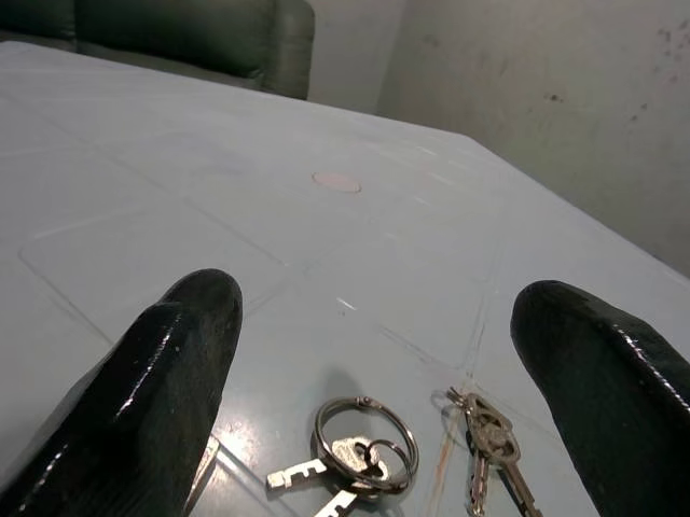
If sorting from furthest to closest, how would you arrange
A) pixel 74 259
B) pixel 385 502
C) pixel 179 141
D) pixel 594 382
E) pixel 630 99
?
pixel 630 99 > pixel 179 141 > pixel 74 259 > pixel 385 502 > pixel 594 382

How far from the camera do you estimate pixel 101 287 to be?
207 millimetres

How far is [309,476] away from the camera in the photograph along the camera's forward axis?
0.149 metres

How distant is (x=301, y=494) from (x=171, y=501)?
8.7 centimetres

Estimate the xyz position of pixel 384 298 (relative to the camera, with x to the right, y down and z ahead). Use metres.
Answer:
(0.021, 0.023, 0.262)

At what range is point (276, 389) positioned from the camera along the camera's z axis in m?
0.179

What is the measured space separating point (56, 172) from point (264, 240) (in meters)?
0.152

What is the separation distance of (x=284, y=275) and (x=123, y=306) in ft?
0.287

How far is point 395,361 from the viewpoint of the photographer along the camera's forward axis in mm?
215

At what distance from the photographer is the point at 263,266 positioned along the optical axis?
0.846ft

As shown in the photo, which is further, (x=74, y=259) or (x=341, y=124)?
(x=341, y=124)

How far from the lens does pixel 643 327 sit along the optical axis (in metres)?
0.073

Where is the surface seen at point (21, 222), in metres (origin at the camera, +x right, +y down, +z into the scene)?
(-0.179, -0.021, 0.235)

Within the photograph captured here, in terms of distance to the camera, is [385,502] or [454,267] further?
[454,267]

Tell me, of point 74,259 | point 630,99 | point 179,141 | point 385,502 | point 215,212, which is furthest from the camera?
point 630,99

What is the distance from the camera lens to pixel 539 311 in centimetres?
9.3

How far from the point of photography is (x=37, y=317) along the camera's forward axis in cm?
18.0

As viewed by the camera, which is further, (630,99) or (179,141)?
(630,99)

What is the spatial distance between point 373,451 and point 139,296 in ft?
0.427

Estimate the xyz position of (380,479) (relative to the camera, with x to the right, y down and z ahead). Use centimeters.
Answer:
(1.1, 7.8, 15.3)

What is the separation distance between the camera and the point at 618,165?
84.5 cm

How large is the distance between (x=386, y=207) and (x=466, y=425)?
245 mm

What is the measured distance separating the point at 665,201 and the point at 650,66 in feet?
0.854
